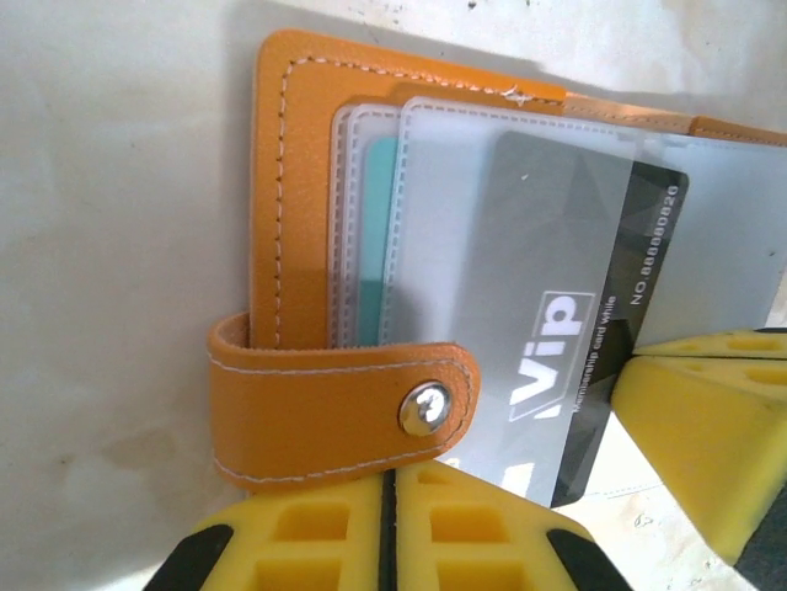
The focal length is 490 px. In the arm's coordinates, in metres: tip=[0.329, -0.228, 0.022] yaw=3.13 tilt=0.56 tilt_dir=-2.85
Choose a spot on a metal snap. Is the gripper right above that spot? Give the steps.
Metal snap: pixel (424, 409)
Spot straight below the gripper: (367, 452)
Error right in the image: about -0.002 m
Error up in the image: about 0.022 m
Image right, in the arm's axes = (cos(yaw), sin(yaw)) = (cos(3.13), sin(3.13)) = (-1.000, 0.012)
Image up, in the arm's axes = (-sin(yaw), cos(yaw)) = (-0.012, -1.000)
Move = error right * image right + error up * image up = -0.002 * (-1.000, 0.012) + 0.022 * (-0.012, -1.000) = (0.002, -0.022) m
New position = tip + move = (0.329, -0.228) + (0.002, -0.022) = (0.331, -0.250) m
Distance to move = sqrt(0.002^2 + (-0.022)^2) = 0.022 m
Lined up (within 0.02 m)? 0.022 >= 0.02, so no
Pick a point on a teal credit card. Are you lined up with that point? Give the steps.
Teal credit card: pixel (379, 234)
Spot straight below the gripper: (367, 452)
Error right in the image: about -0.003 m
Error up in the image: about 0.047 m
Image right, in the arm's axes = (cos(yaw), sin(yaw)) = (cos(3.13), sin(3.13)) = (-1.000, 0.012)
Image up, in the arm's axes = (-sin(yaw), cos(yaw)) = (-0.012, -1.000)
Move = error right * image right + error up * image up = -0.003 * (-1.000, 0.012) + 0.047 * (-0.012, -1.000) = (0.002, -0.047) m
New position = tip + move = (0.329, -0.228) + (0.002, -0.047) = (0.331, -0.275) m
Distance to move = sqrt(0.002^2 + (-0.047)^2) = 0.047 m
Lined up (within 0.02 m)? 0.047 >= 0.02, so no
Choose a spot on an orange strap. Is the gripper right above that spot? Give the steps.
Orange strap: pixel (332, 406)
Spot straight below the gripper: (367, 452)
Error right in the image: about -0.016 m
Error up in the image: about 0.026 m
Image right, in the arm's axes = (cos(yaw), sin(yaw)) = (cos(3.13), sin(3.13)) = (-1.000, 0.012)
Image up, in the arm's axes = (-sin(yaw), cos(yaw)) = (-0.012, -1.000)
Move = error right * image right + error up * image up = -0.016 * (-1.000, 0.012) + 0.026 * (-0.012, -1.000) = (0.016, -0.026) m
New position = tip + move = (0.329, -0.228) + (0.016, -0.026) = (0.345, -0.254) m
Distance to move = sqrt(0.016^2 + (-0.026)^2) = 0.031 m
Lined up (within 0.02 m)? 0.031 >= 0.02, so no
